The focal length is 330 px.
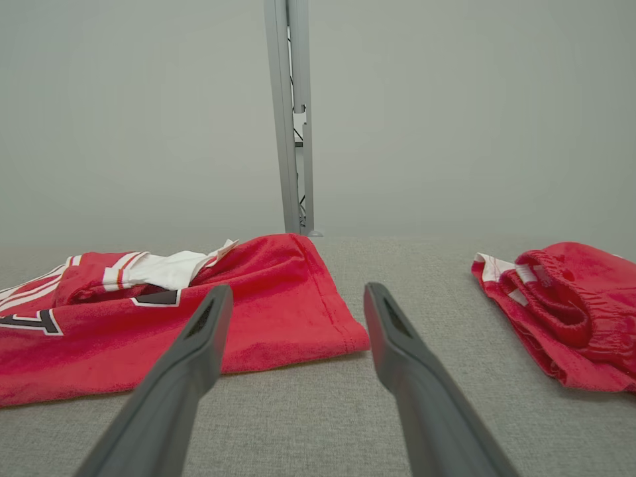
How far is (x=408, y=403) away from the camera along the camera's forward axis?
71 mm

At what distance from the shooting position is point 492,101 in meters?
0.628

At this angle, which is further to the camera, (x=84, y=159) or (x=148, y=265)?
(x=84, y=159)

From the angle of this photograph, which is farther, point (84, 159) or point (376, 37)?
point (84, 159)

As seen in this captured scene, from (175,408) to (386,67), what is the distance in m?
0.661

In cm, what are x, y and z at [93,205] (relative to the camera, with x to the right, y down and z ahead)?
(-52.0, -7.9, 72.2)

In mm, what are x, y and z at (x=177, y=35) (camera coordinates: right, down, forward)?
(-250, -360, 584)

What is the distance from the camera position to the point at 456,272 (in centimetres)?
33.8

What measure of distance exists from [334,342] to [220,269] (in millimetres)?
124

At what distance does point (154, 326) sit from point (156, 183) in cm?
54.5

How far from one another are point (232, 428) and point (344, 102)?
1.950 ft

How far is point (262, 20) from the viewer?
0.578 metres

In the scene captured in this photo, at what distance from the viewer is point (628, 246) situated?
737 millimetres

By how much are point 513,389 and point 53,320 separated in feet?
1.022

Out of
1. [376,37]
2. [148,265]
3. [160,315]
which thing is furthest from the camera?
[376,37]

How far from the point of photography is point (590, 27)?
573mm

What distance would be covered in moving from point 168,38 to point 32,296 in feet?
1.667

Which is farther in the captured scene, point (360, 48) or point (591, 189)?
point (591, 189)

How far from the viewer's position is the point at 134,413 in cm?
5.6

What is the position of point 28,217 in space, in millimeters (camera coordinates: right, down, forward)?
(-702, -53, 737)

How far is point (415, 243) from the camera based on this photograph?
0.410 m

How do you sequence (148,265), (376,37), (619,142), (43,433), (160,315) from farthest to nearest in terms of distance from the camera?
(619,142) > (376,37) > (148,265) > (160,315) > (43,433)

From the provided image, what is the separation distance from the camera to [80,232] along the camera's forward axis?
75.3 cm
